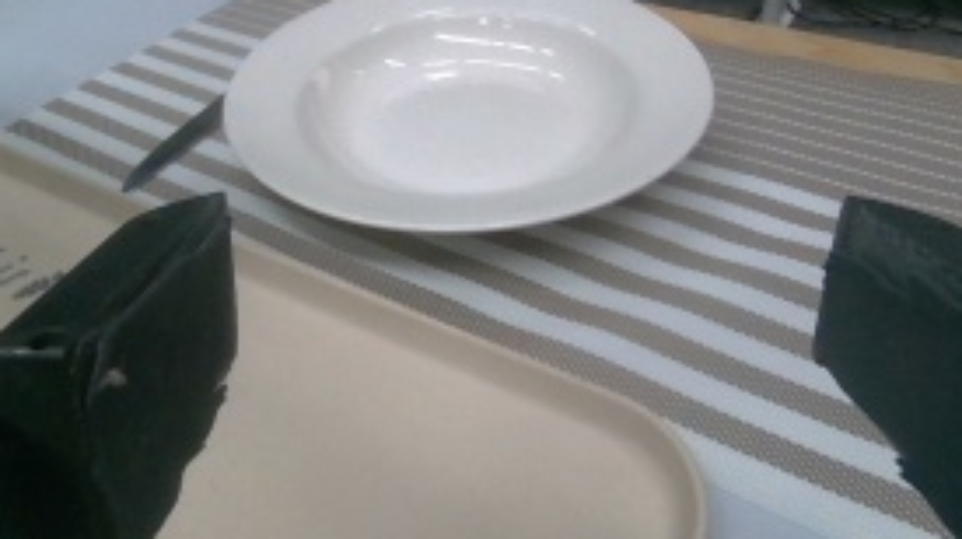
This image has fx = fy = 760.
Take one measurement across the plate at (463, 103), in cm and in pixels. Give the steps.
Physical span ≈ 20.6 cm
Edges: (229, 103), (711, 103)
Span in pixels = 711 − 229 = 482 px
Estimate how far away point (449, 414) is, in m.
0.240
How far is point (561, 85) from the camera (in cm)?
37.3
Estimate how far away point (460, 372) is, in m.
0.252
